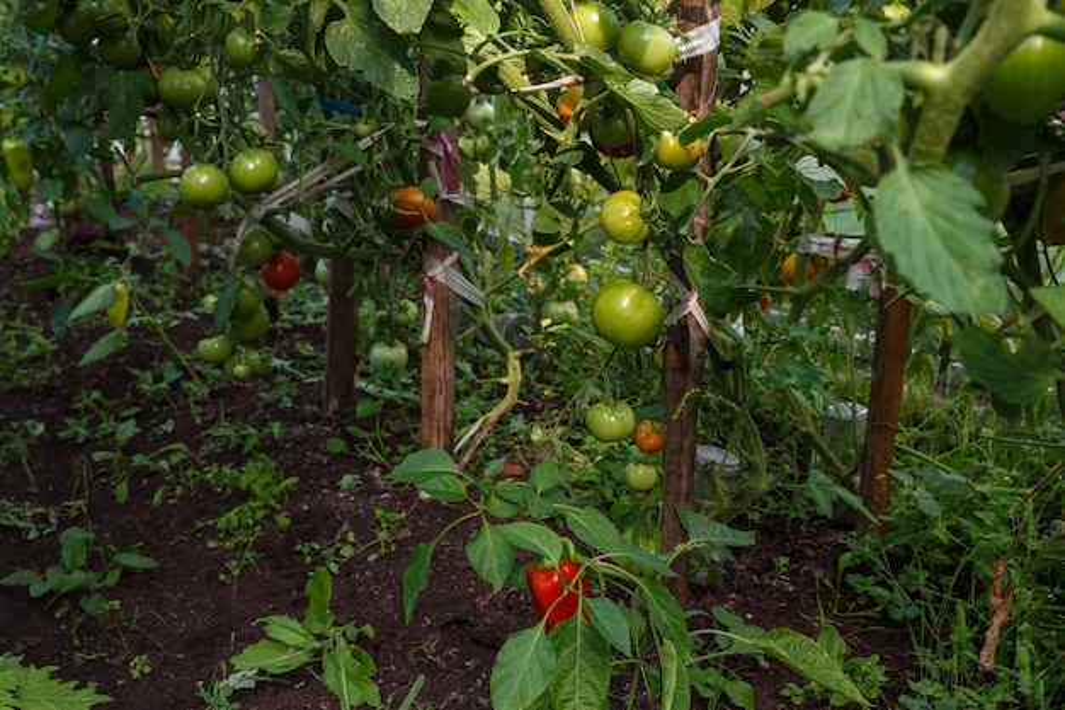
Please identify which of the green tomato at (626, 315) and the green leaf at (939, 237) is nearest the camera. The green leaf
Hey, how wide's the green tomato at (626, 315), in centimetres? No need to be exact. 7 cm
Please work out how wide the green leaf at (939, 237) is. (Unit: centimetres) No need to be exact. 6 cm
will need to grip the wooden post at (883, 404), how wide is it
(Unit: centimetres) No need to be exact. 4 cm
